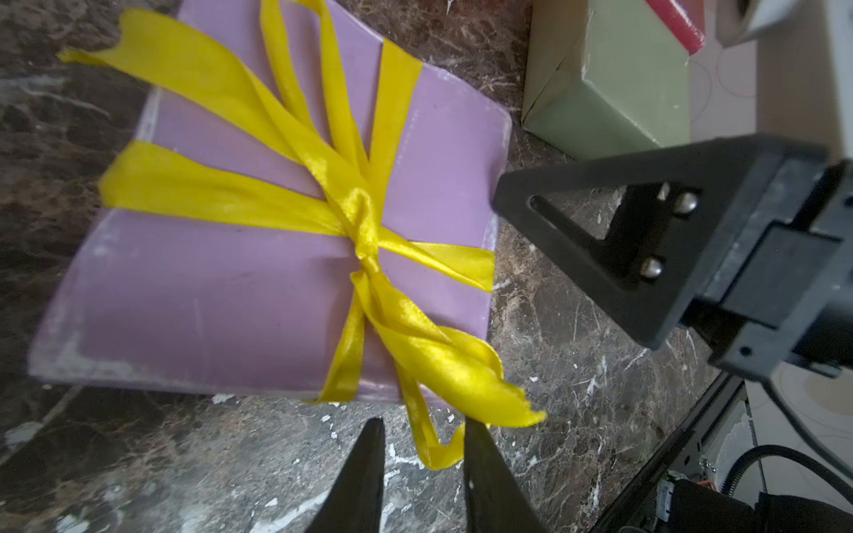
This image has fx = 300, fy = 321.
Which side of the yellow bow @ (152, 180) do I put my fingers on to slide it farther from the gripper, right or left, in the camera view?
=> Right
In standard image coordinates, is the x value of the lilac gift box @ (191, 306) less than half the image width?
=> Yes
